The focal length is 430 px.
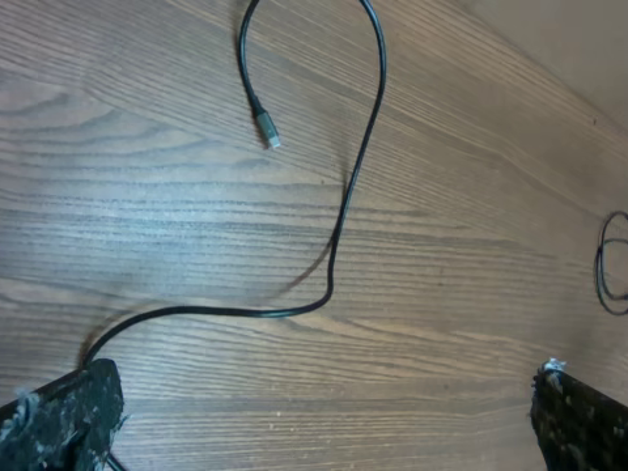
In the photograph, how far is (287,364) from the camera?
35.7 centimetres

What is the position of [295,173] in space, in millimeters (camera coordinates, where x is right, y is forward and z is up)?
(-16, 367, 53)

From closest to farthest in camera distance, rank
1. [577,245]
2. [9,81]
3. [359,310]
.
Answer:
1. [9,81]
2. [359,310]
3. [577,245]

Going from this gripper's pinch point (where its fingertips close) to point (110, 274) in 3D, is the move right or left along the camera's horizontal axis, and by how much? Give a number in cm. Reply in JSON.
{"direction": "left", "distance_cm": 13.9}

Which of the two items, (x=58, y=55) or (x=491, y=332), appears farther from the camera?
(x=491, y=332)

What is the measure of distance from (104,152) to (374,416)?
0.324 m

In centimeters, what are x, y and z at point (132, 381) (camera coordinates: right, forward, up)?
(-12.4, 29.5, -10.0)

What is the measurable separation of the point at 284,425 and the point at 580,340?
48.9cm

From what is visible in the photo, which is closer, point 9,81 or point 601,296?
point 9,81

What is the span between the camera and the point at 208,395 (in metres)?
0.322

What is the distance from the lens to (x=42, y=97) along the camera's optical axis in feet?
0.897

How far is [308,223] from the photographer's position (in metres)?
0.371

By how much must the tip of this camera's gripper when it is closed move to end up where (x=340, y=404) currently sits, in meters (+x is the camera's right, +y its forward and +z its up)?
(0.021, 0.288, -0.120)

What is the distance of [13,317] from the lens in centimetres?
26.2

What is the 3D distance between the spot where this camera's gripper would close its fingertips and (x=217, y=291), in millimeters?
245

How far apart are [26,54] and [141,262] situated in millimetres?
147

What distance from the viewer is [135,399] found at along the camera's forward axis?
0.969 ft

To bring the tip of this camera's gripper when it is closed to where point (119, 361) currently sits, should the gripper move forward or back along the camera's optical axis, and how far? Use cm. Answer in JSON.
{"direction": "forward", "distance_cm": 19.6}

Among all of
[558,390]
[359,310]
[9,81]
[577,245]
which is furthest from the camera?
[577,245]

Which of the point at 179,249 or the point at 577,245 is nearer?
the point at 179,249

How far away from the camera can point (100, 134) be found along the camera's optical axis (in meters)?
0.290

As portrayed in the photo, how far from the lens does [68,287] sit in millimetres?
277

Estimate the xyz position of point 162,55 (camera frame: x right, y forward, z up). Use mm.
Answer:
(-110, 313, 131)

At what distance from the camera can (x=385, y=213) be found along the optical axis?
0.418 meters

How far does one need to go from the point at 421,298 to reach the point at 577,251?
33.0cm

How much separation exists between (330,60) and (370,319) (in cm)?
24.5

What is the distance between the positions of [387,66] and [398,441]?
37.7 centimetres
